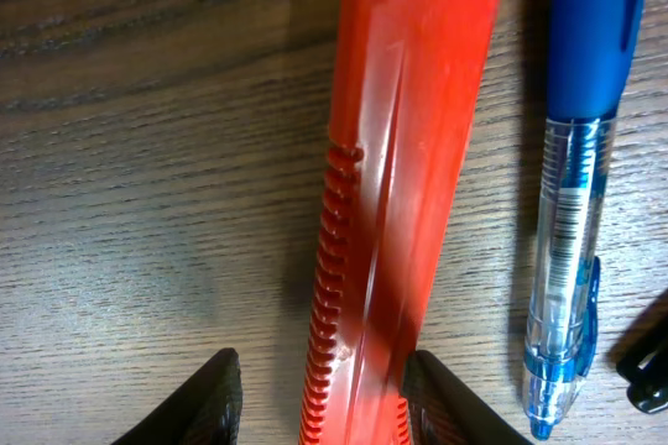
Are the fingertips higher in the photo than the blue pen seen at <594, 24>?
No.

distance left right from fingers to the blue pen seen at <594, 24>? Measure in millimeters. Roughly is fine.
Something like 41 mm right.

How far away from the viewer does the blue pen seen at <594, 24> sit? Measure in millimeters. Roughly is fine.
It's roughly 60 mm from the lens.

